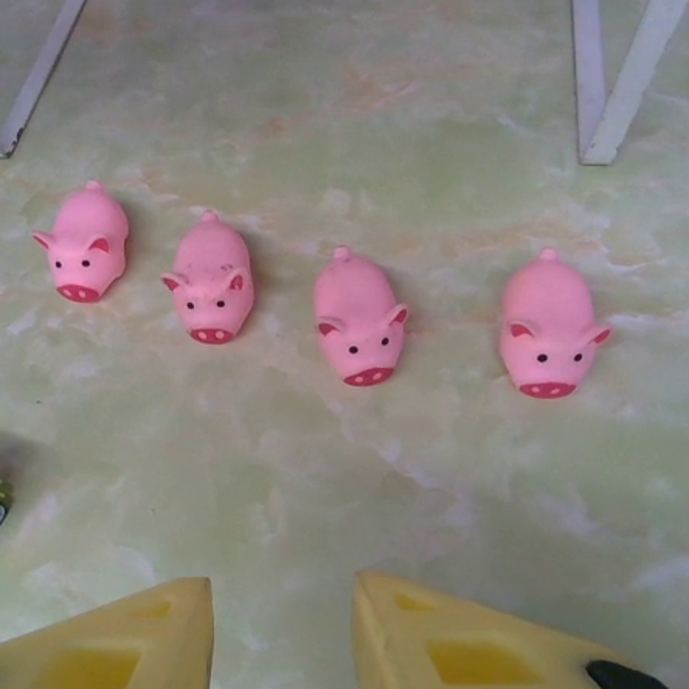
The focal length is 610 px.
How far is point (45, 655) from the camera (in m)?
0.067
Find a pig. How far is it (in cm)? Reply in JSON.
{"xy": [551, 334], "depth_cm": 19.5}
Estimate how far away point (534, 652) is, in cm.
6.4
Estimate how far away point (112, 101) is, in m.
0.315
